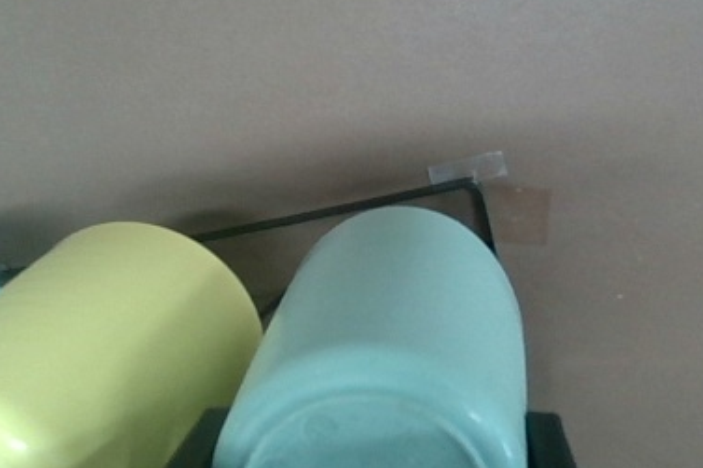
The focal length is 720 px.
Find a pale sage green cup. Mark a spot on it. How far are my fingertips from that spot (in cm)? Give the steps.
Where the fingertips would meet: at (386, 446), depth ~ 16.4 cm
Pale sage green cup: at (381, 435), depth ~ 12.0 cm
Forward = object depth - fingertip depth = 12.0 - 16.4 = -4.4 cm
Right of the fingertips ~ 0.2 cm
Down from the fingertips ~ -1.8 cm
Total distance = sqrt(forward**2 + right**2 + down**2) = sqrt((-4.4)**2 + 0.2**2 + (-1.8)**2) = 4.8 cm
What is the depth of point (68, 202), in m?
0.294
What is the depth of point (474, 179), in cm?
28.7
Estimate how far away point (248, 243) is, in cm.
29.4
